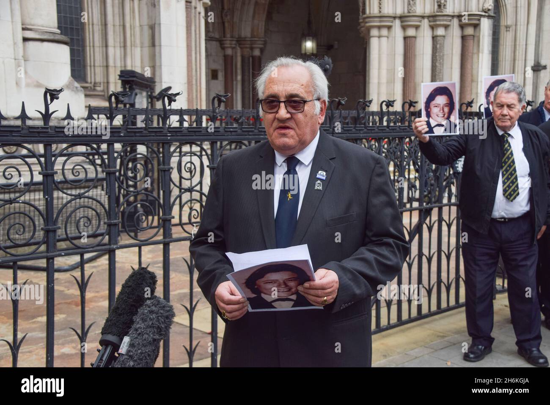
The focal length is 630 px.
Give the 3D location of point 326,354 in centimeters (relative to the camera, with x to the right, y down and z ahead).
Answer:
(21, 62, 259)

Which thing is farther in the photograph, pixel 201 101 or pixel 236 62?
pixel 236 62

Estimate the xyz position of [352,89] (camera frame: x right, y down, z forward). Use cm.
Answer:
(298, -435, 2436)

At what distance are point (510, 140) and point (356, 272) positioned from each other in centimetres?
305

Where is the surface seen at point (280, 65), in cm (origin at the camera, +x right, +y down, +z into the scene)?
(2, -55, 256)

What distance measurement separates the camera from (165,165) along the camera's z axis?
415 cm

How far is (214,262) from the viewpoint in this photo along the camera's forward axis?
8.70 feet

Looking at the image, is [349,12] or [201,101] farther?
[349,12]

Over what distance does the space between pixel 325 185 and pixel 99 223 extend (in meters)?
2.20

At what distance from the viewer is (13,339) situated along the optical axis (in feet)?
11.9

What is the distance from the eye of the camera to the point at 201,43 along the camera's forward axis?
47.2 feet

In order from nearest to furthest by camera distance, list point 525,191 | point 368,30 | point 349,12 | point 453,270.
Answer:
point 525,191 → point 453,270 → point 368,30 → point 349,12

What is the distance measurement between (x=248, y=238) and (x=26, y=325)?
12.5ft

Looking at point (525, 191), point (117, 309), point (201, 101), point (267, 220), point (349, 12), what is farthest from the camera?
point (349, 12)

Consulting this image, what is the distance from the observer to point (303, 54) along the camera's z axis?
76.1ft

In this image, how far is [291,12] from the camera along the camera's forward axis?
2311 cm

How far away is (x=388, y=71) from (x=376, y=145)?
41.6 ft

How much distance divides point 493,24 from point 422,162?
57.5ft

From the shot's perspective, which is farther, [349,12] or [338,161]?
[349,12]

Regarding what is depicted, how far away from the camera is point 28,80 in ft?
27.0

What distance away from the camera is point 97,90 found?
1267 cm

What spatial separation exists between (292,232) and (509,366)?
3.12 meters

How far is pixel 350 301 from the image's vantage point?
2441 mm
